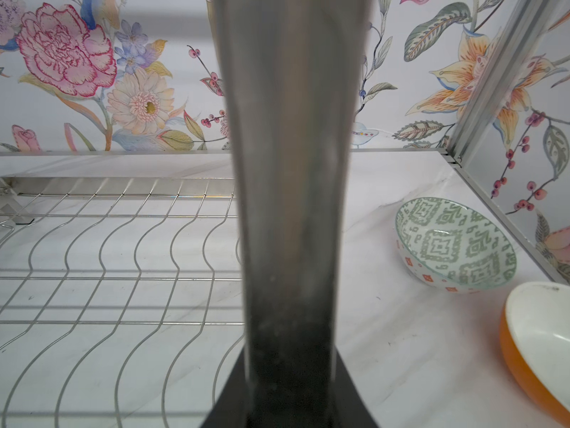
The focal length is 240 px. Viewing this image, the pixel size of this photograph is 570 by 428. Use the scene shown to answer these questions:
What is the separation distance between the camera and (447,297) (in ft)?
0.923

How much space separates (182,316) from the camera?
0.254m

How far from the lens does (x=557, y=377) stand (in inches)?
9.01

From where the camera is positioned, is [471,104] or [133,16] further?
[471,104]

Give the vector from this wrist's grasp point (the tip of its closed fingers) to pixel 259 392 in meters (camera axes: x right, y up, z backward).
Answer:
(-0.007, 0.010, 0.043)

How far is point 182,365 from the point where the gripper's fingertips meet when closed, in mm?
186

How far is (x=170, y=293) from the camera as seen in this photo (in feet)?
0.882

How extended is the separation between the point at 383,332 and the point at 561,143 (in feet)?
1.293

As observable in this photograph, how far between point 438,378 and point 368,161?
345 millimetres

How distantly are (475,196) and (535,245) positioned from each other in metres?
0.120

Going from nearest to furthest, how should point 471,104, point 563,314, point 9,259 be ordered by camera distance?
point 563,314, point 9,259, point 471,104

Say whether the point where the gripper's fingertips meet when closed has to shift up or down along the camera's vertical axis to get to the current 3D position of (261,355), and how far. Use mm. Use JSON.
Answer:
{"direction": "up", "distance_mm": 20}

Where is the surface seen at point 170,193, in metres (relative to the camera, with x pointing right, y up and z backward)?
(-0.184, 0.031, -0.387)

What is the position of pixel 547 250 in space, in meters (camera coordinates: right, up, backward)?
(0.417, -0.054, -0.376)

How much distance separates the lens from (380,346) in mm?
246

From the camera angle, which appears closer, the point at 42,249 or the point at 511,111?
the point at 42,249

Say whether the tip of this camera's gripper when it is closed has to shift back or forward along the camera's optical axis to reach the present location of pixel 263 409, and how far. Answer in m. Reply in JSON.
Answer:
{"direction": "back", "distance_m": 0.041}

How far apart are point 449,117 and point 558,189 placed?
0.721 feet

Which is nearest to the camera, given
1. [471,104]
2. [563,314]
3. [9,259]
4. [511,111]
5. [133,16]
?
[563,314]

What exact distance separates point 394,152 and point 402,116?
2.96 inches

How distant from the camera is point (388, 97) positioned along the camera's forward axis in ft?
1.557

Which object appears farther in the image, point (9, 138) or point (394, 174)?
point (9, 138)

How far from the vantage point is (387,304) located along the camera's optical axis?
275 millimetres

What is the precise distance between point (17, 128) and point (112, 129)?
0.600 ft

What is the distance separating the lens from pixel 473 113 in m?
0.472

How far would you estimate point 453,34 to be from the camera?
401 millimetres

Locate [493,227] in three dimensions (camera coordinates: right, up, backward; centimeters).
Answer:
(24.7, -1.5, -28.0)
